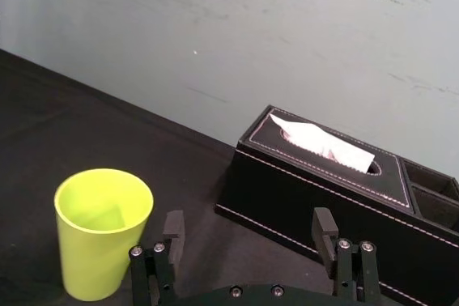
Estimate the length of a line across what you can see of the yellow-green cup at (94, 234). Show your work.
Real size ≈ 5.4 cm
Edges: (59, 238), (142, 229)
Apparent size = √((142 - 59)² + (238 - 229)²) = 83 px
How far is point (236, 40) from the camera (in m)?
0.70
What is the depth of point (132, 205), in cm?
24.7
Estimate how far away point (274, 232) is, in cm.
33.6
